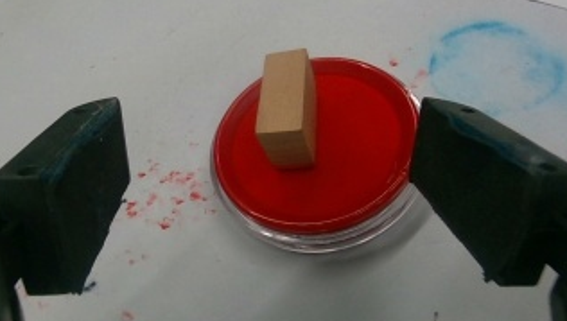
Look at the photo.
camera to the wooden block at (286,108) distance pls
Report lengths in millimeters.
123mm
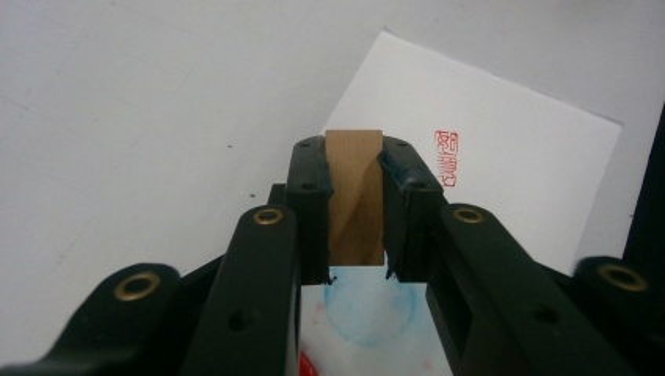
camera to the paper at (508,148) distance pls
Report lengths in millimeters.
188mm
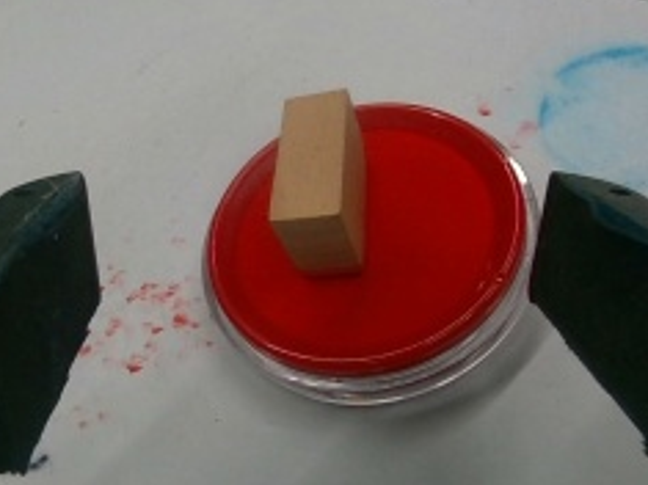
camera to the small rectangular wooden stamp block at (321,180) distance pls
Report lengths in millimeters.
122mm
